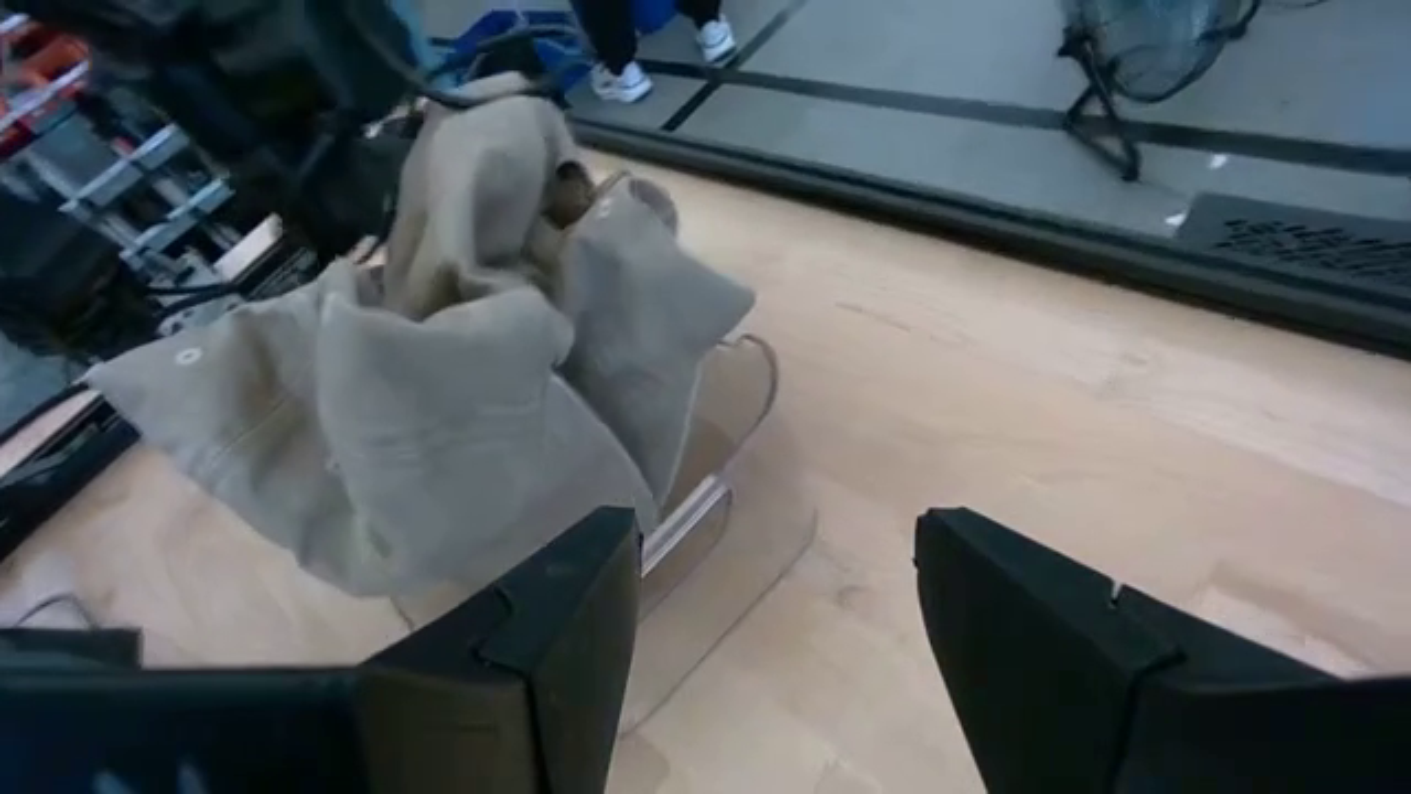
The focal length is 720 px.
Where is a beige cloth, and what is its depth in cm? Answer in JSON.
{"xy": [413, 422], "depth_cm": 21.3}
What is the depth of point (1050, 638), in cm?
7.1
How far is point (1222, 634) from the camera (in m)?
0.07
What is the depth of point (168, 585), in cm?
47.3
